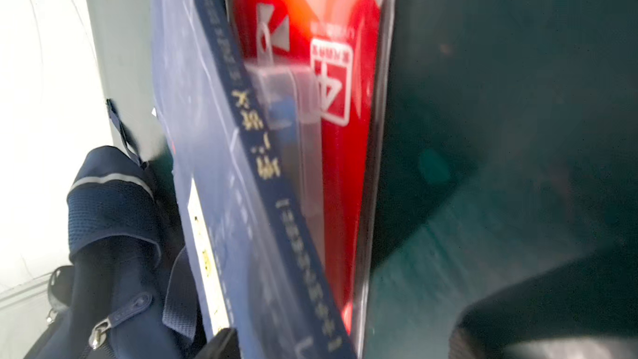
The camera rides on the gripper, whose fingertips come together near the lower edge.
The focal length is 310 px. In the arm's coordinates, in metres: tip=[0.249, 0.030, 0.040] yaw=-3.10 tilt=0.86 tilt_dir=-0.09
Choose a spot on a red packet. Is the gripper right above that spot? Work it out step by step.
Red packet: at (346, 137)
Where the gripper would land: (398, 296)
Offset right in the image ≈ -0.021 m
Offset up in the image ≈ 0.052 m
Image right, in the arm's axes = (cos(yaw), sin(yaw)) = (cos(-3.10), sin(-3.10)) = (-0.999, -0.042)
Image up, in the arm's axes = (-sin(yaw), cos(yaw)) = (0.042, -0.999)
Move = offset right · image right + offset up · image up = -0.021 · (-0.999, -0.042) + 0.052 · (0.042, -0.999) = (0.023, -0.051) m
Target = tip + move = (0.249, 0.030) + (0.023, -0.051) = (0.272, -0.021) m
Distance to move = √(0.023² + (-0.051)²) = 0.056 m
Lined up (within 0.02 m)? 0.056 ≥ 0.02, so no
